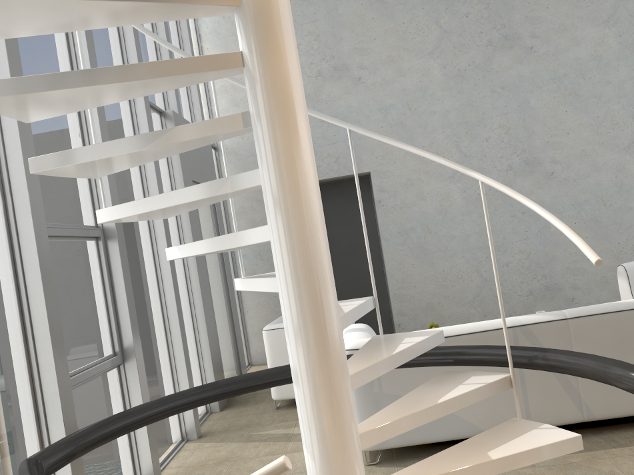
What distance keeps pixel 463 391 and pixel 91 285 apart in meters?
2.14

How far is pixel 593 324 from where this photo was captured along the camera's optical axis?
330cm

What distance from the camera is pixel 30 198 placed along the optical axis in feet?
8.75

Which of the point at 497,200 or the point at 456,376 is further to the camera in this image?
the point at 497,200

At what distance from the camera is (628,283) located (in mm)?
5356

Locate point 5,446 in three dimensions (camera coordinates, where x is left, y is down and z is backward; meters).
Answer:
(0.43, 0.29, -0.82)

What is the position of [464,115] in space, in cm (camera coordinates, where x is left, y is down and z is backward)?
(-175, -145, -704)

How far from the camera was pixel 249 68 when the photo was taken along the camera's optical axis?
6.60 feet

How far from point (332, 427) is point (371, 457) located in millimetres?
1731

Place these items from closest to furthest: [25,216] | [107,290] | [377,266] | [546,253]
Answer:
[25,216]
[107,290]
[546,253]
[377,266]

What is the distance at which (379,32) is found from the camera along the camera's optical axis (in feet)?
23.3

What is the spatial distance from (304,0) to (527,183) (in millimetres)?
3453

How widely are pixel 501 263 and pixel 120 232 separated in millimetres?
4789

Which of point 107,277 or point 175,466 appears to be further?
point 175,466

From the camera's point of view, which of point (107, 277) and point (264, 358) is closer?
point (107, 277)

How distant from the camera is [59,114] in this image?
2243mm

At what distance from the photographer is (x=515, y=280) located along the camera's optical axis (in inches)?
275

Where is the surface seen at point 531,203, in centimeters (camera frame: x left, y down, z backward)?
(-86, -14, -237)

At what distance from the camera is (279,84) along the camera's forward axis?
6.50 feet

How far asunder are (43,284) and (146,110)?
2194 mm

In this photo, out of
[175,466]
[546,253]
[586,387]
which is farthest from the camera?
[546,253]

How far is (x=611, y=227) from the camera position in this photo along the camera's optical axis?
6.92 meters

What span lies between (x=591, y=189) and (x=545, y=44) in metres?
1.78
